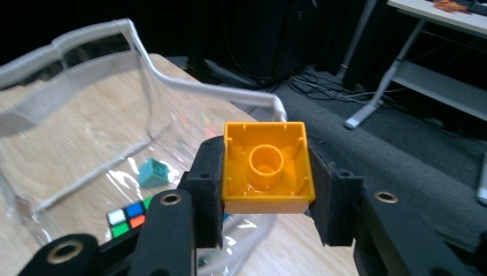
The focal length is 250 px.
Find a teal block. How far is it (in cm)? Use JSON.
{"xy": [152, 173], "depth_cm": 34.7}
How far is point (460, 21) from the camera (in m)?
1.02
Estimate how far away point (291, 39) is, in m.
1.55
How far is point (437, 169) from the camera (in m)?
1.42
